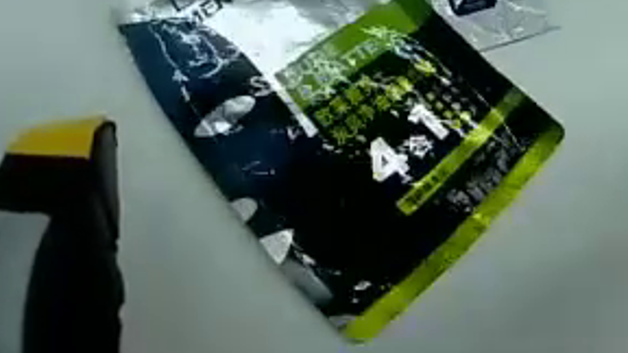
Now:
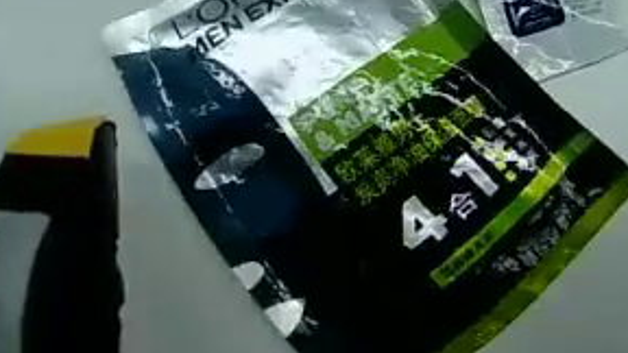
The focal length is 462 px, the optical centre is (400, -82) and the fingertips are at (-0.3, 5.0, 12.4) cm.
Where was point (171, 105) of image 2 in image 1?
[173, 66]
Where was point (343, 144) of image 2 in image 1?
[321, 95]
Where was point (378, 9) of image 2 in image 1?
out of view
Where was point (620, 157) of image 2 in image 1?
[547, 112]
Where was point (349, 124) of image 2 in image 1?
[325, 78]
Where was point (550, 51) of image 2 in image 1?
[486, 28]
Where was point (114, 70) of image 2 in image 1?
[119, 38]
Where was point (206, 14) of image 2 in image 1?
out of view
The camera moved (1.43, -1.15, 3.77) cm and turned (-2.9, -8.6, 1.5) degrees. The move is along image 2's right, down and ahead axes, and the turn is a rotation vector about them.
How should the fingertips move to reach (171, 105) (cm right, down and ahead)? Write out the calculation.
In image 1: (173, 66)
Lens distortion: large, but it mostly cancels out here
Without the rotation = (173, 66) rotated by (2.9, 8.6, -1.5) degrees = (260, 37)
Parallax in x = 260 - 171 = 89 px
Pixels from centre = 260 - 400 = -140 px
Depth = (focal length · move right - pixels from centre · move ahead) / parallax = (462 · 1.43 - (-140) · 3.77) / 89 = (660.66 - (-527.8)) / 89 = 1188.46 / 89 = 13.4 cm
Right of the camera ≈ -7.8 cm
Down from the camera ≈ 6.4 cm
Offset = (right, down, depth) - fingertips = (-7.8, 6.4, 13.4) - (-0.3, 5.0, 12.4) = (-7.5, 1.4, 1.0) cm
Would the fingertips close on that exact spot? no
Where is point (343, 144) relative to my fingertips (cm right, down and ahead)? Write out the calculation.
In image 1: (321, 95)
Lens distortion: too large to triangulate
Depth by eye ≈ 13.0 cm
Right of the camera ≈ -1.8 cm
Down from the camera ≈ 7.0 cm
Offset = (right, down, depth) - fingertips = (-1.8, 7.0, 13.0) - (-0.3, 5.0, 12.4) = (-1.5, 2.0, 0.6) cm
Would the fingertips close on that exact spot? no
